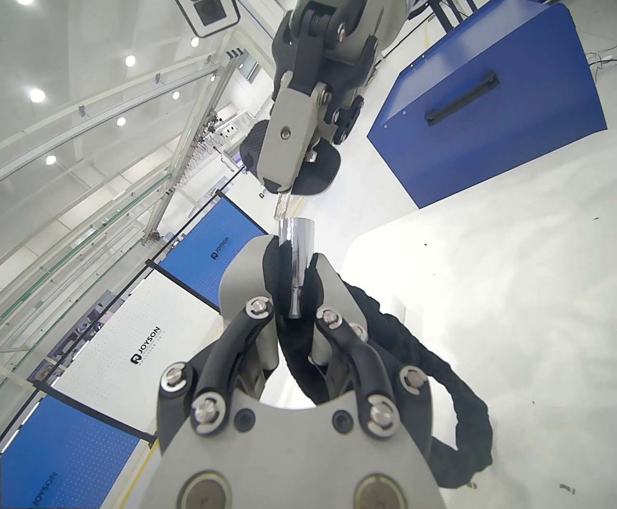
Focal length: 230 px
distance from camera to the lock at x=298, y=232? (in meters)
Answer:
0.117 meters
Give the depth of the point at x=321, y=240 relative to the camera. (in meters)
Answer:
2.503 meters
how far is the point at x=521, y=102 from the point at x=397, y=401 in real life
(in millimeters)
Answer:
630 millimeters
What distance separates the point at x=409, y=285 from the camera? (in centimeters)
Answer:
44.8 centimeters
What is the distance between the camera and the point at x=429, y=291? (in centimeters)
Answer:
40.6 centimeters
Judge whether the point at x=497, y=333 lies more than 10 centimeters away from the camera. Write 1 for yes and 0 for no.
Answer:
1
